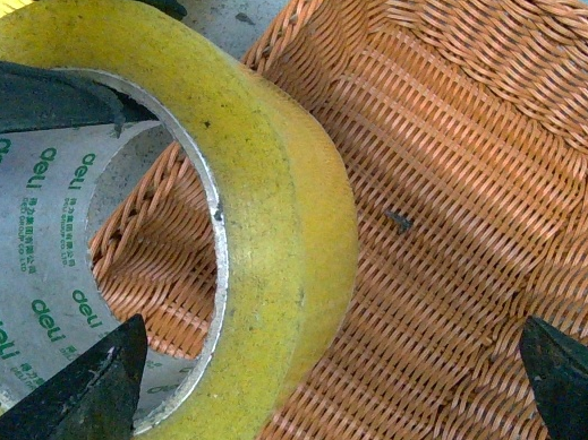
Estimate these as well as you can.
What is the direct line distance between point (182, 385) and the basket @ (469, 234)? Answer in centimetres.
~22.1 cm

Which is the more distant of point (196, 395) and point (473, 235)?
point (473, 235)

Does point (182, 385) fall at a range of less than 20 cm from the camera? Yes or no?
yes

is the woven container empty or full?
it's mostly empty, apart from a small dark bit lying in it and the roll at its edge.

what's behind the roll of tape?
the woven basket is behind the roll of tape.

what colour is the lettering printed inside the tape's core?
the lettering is green.

